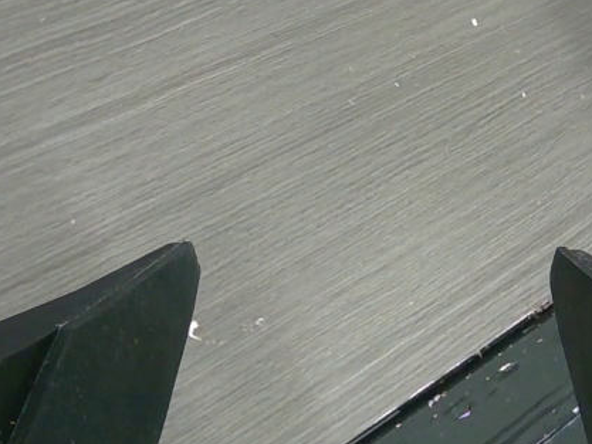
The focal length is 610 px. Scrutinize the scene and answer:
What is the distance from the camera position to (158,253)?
0.14 metres

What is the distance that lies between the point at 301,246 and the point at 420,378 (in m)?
0.11

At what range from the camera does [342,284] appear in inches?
14.39

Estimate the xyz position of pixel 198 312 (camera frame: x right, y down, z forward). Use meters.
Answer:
(-0.052, 0.049, 0.349)

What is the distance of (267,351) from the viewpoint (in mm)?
352

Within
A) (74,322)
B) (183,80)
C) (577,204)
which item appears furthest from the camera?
(577,204)

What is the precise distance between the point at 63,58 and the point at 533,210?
0.995ft

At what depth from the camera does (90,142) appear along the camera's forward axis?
354 mm

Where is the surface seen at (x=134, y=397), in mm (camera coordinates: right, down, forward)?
(-29, 32, 119)

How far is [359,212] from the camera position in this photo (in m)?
0.37

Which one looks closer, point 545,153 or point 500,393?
point 500,393

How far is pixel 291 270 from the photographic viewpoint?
36.1 cm

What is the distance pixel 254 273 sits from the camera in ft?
1.17

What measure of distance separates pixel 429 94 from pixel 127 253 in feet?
0.69

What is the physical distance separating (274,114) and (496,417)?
22.9 cm

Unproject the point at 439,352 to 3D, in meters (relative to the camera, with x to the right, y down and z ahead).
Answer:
(0.087, 0.079, 0.369)

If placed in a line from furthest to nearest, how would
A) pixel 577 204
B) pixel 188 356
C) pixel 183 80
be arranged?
1. pixel 577 204
2. pixel 183 80
3. pixel 188 356

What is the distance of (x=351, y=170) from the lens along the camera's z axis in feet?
1.24

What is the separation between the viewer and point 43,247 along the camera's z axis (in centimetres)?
34.1

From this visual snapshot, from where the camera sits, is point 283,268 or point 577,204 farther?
point 577,204

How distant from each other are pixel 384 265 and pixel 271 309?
0.07 m

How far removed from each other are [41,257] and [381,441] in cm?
20.9
